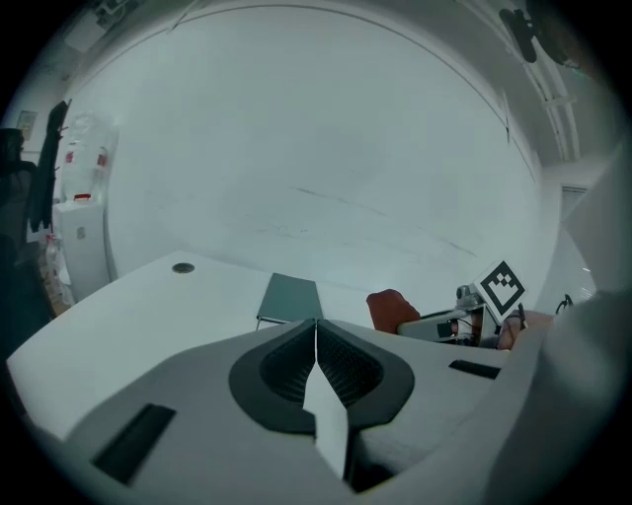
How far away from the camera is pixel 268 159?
0.452 metres

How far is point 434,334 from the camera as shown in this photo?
15.5cm

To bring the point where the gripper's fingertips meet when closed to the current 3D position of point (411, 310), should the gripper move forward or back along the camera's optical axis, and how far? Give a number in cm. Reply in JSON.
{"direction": "forward", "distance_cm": 9.5}

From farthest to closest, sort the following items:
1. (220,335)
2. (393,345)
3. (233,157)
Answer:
(233,157), (220,335), (393,345)

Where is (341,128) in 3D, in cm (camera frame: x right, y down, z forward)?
(8.7, -43.8, 43.9)

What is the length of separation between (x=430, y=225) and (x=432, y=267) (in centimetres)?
20.9

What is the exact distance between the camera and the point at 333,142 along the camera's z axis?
0.452 meters

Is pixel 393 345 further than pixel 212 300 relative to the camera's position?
No

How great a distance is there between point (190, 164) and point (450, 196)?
1118 millimetres

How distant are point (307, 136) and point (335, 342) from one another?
0.581 m

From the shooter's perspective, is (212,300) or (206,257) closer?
(212,300)

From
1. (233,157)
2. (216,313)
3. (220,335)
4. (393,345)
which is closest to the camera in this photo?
(393,345)

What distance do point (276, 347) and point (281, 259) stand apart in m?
0.484

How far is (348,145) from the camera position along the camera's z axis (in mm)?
457

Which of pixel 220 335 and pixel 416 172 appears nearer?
pixel 220 335

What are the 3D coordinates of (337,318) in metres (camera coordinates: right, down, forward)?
(0.056, 0.184, 0.389)

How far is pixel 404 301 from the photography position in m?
0.221

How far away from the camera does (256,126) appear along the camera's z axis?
41.6cm

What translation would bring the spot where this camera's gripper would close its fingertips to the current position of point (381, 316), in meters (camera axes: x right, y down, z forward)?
(0.096, 0.051, 0.107)

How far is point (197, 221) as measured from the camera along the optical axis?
0.475m

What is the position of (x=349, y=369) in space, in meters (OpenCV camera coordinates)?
(0.017, 0.064, 0.067)

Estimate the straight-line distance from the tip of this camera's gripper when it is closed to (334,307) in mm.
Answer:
351

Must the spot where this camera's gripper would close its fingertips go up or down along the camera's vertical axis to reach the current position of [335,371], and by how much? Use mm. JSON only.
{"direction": "down", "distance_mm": 22}

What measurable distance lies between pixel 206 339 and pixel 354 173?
615 millimetres

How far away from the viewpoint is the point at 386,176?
49.5 cm

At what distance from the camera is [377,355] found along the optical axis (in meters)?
0.056

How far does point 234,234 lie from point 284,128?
418 millimetres
